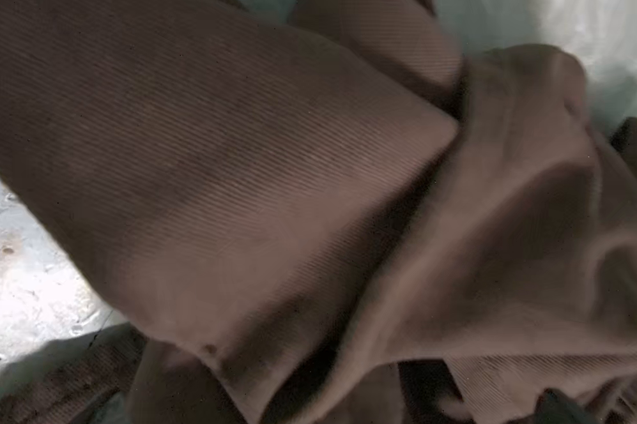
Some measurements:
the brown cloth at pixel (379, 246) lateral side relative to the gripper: right
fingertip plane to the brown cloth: 0.063 m
